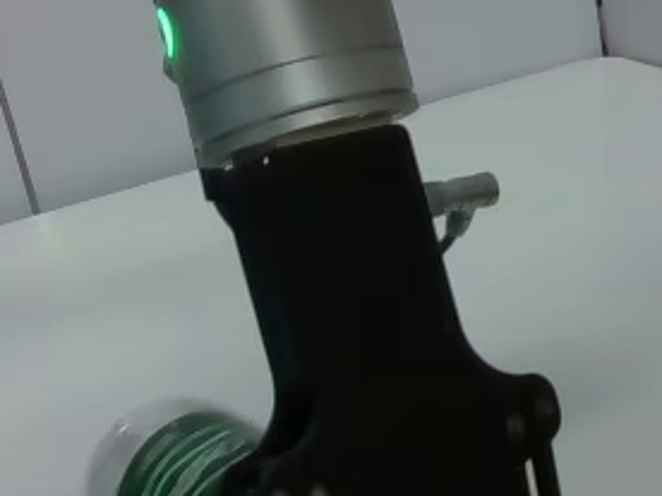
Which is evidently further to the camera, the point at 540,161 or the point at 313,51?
the point at 540,161

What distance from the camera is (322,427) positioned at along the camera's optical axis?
321mm

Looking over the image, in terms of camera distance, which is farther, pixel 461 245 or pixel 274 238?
pixel 461 245

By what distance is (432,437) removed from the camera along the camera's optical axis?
0.330 metres

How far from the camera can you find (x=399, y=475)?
326 millimetres

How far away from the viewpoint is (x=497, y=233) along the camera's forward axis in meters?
0.730

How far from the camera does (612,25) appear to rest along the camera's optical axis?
100.9 centimetres

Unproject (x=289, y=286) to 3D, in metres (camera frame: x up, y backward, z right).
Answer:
(-0.009, -0.323, -0.009)

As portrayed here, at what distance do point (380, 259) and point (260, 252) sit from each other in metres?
0.027

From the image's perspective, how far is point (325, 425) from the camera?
0.321 m

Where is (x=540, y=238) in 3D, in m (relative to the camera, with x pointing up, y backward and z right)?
(0.005, -0.712, 0.103)

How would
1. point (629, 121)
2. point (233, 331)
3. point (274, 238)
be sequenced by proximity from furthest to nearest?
point (629, 121) → point (233, 331) → point (274, 238)

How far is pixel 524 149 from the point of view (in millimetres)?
852

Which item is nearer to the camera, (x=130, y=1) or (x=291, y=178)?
(x=291, y=178)

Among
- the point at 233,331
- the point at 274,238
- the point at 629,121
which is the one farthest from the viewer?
the point at 629,121

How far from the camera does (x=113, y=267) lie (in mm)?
799

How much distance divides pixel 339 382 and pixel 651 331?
0.294 m

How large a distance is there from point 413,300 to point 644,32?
68.8cm

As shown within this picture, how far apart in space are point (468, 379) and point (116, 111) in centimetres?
63.8

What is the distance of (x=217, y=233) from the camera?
81.8 cm

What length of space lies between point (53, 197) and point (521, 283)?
0.385m

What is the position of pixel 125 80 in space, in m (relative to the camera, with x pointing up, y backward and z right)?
(0.107, -0.935, -0.131)

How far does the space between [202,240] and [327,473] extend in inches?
19.58
